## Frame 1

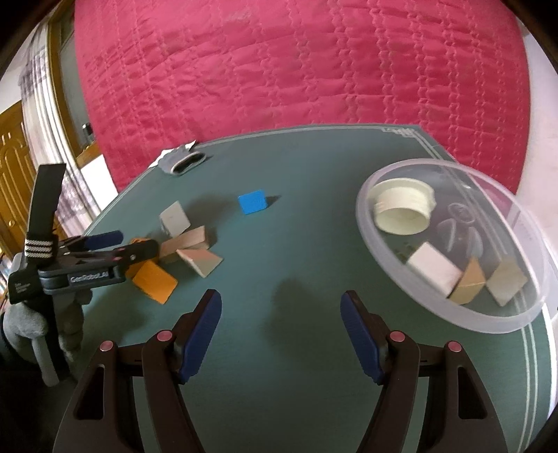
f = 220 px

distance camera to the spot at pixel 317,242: 0.202 m
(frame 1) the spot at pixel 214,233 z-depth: 0.242 m
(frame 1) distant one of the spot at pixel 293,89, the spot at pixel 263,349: The spot at pixel 293,89
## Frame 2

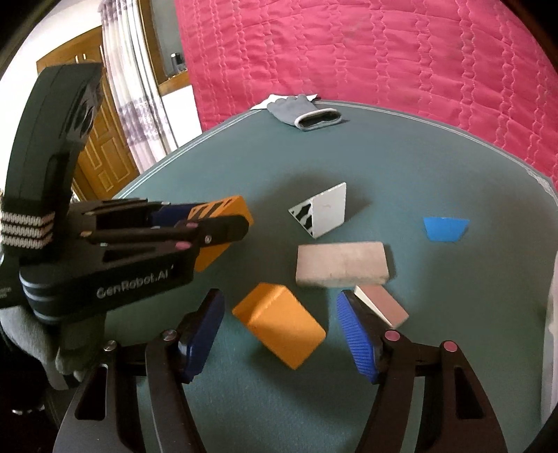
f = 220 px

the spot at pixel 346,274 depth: 0.125 m
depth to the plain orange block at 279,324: 0.104 m
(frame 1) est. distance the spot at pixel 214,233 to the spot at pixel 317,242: 0.118 m
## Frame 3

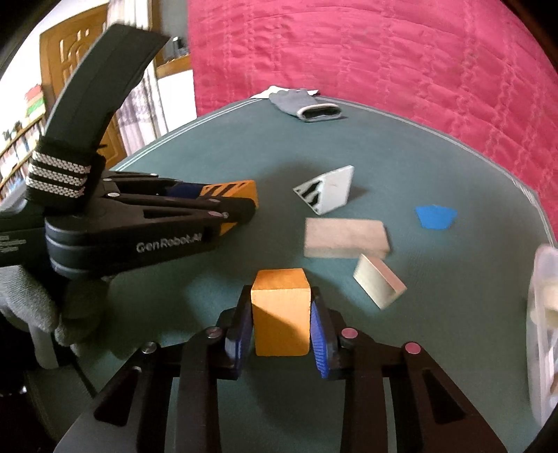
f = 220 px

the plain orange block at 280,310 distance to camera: 0.100 m
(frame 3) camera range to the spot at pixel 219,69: 0.568 m
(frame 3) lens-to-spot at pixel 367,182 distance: 0.205 m
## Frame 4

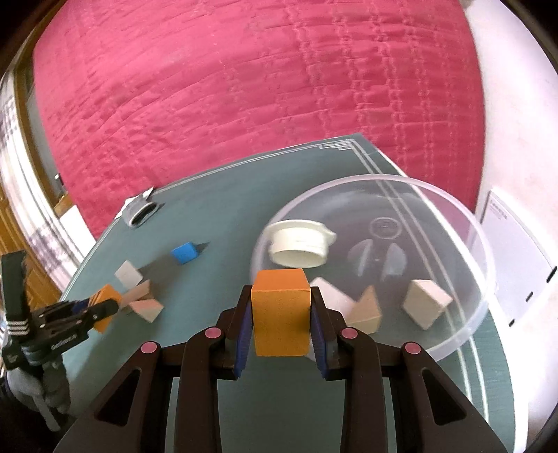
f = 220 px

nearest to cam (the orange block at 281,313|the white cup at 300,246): The orange block
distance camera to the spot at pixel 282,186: 0.360 m
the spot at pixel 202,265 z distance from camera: 0.260 m
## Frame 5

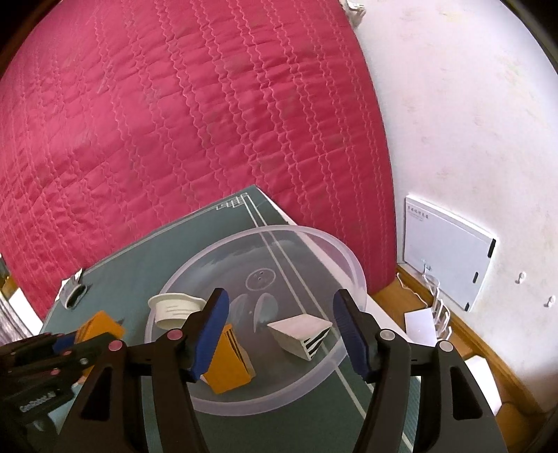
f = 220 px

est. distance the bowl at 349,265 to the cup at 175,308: 0.167 m
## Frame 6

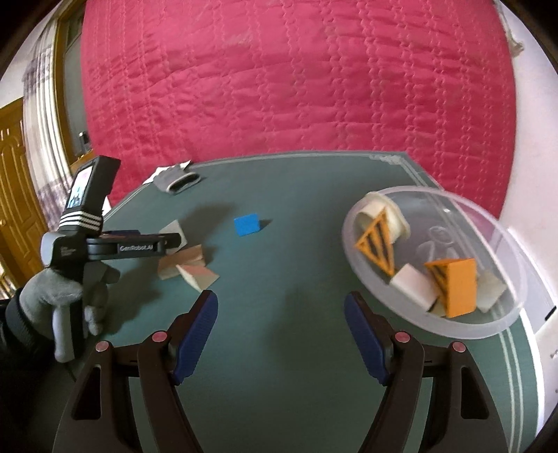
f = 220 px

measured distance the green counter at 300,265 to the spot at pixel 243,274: 0.061 m
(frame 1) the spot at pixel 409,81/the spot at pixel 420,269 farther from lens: The spot at pixel 409,81
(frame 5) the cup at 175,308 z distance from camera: 0.178 m
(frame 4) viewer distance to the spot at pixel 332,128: 0.495 m
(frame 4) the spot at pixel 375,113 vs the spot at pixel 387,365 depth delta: 0.393 m
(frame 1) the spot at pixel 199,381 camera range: 0.122 m
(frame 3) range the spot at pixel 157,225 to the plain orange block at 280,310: 0.067 m
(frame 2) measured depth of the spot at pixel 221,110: 0.682 m
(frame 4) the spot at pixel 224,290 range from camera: 0.220 m
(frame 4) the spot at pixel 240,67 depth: 0.403 m
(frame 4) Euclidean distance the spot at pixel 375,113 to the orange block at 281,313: 0.559 m
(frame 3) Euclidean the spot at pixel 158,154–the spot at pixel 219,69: 0.540 m
